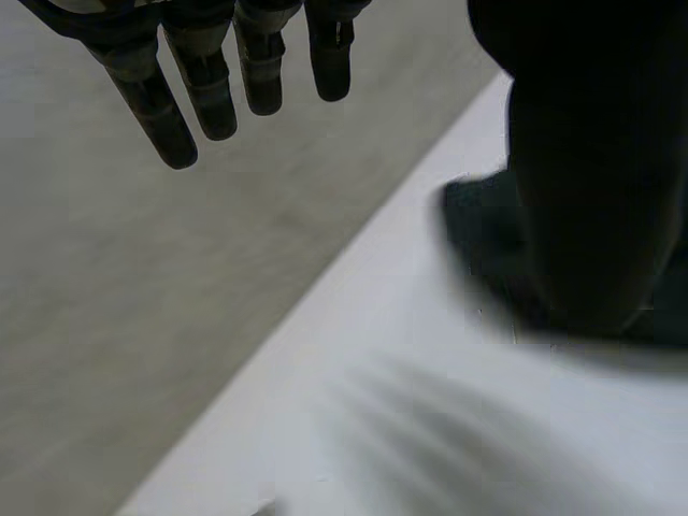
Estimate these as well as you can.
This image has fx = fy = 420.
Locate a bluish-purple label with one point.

I can't see the bluish-purple label here.

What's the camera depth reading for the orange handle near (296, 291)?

The camera can't see the orange handle from here.

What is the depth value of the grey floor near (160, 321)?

The depth of the grey floor near (160, 321) is 599 mm.

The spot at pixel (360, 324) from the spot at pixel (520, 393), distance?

The distance from the spot at pixel (360, 324) to the spot at pixel (520, 393) is 245 mm.

